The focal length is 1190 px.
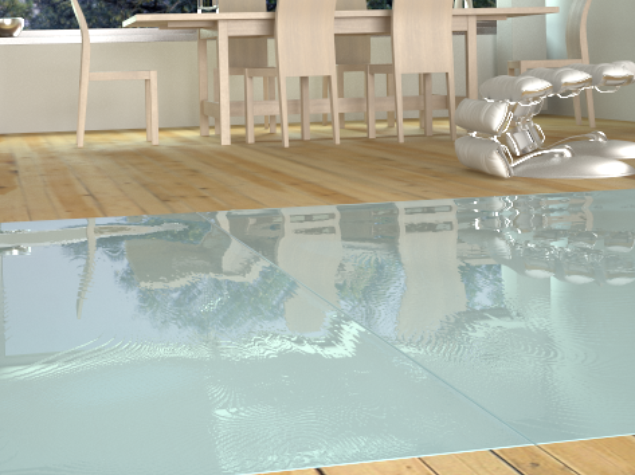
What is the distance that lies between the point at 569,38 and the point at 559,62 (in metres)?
0.32

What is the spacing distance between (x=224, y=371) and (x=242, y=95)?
7092mm

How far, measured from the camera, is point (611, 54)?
27.6 feet

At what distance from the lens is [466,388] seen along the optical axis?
1.79 metres

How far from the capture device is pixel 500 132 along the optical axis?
15.0 feet

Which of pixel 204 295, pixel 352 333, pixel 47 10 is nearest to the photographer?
pixel 352 333

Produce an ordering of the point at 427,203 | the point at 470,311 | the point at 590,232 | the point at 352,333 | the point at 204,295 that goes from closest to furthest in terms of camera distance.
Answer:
the point at 352,333 → the point at 470,311 → the point at 204,295 → the point at 590,232 → the point at 427,203

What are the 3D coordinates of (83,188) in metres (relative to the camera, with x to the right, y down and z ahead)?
(-0.92, -0.19, 4.63)

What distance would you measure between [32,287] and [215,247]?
2.06ft

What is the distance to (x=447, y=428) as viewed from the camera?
1609 millimetres

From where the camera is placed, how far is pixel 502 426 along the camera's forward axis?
5.31 feet

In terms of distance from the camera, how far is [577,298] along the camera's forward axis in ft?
7.93

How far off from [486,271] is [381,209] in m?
1.12

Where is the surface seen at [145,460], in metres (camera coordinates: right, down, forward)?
(-0.21, 0.27, 1.49)

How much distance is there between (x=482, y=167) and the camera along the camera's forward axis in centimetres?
469

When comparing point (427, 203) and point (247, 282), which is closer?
point (247, 282)

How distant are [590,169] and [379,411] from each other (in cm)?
318

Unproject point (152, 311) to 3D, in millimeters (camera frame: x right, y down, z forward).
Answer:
(-324, 145, 2348)

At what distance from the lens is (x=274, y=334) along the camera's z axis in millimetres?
2146

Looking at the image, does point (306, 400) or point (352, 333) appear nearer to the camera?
point (306, 400)

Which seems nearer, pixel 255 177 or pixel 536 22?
pixel 255 177

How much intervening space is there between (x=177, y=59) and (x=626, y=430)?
7.41 m

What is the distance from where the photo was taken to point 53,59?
27.7 feet
